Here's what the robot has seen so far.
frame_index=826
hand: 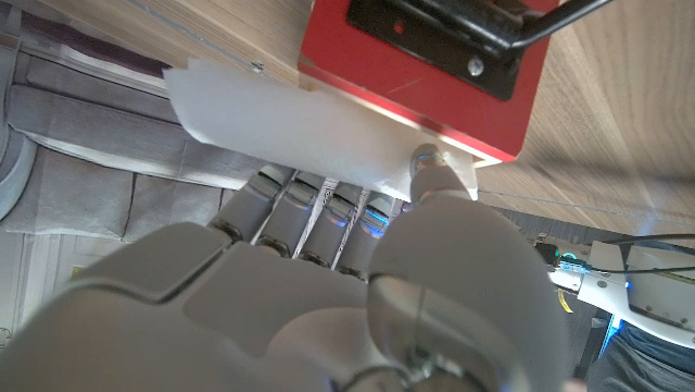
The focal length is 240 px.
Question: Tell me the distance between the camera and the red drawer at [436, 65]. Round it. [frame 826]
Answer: 11 cm

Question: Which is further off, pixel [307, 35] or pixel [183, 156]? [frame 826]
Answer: Pixel [183, 156]

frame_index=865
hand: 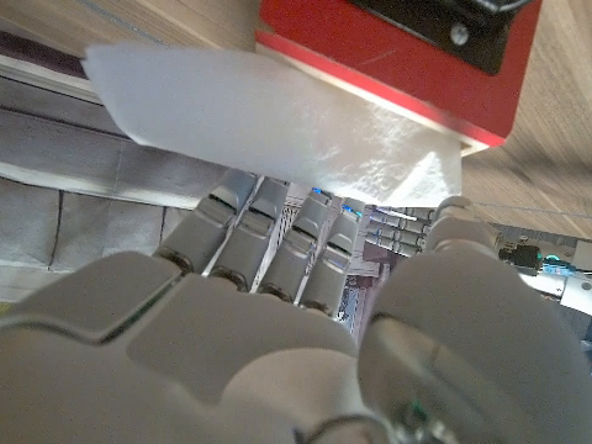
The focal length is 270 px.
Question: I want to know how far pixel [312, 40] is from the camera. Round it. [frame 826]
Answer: 10 cm

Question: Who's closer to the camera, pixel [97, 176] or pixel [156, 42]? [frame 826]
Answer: Pixel [156, 42]

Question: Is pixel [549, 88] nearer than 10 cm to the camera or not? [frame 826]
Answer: No

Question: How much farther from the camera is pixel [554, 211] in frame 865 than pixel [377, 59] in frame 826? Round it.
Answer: 38 cm

